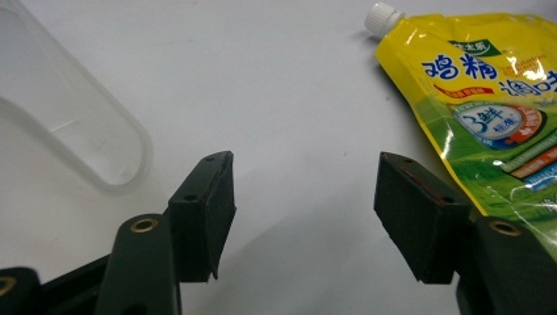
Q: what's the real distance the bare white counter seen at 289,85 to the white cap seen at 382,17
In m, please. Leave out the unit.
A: 0.086
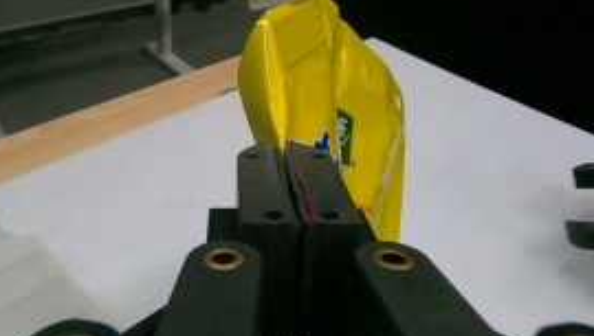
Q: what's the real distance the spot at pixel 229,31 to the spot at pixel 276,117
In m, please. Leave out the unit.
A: 2.121
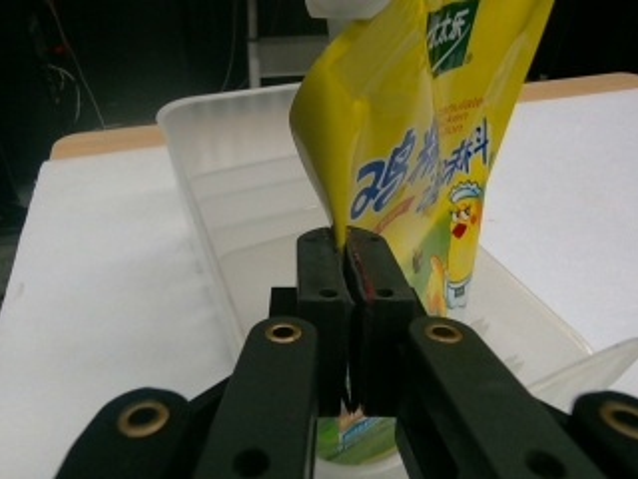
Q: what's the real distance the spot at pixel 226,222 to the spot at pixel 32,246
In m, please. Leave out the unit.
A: 0.147
